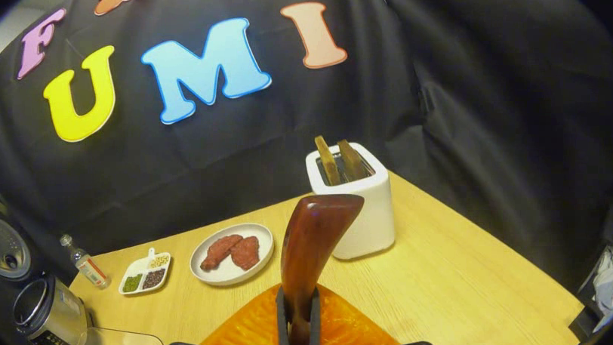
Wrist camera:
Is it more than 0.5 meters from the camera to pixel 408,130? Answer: Yep
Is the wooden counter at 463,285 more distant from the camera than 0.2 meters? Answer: Yep
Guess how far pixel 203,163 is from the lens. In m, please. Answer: 0.749 meters
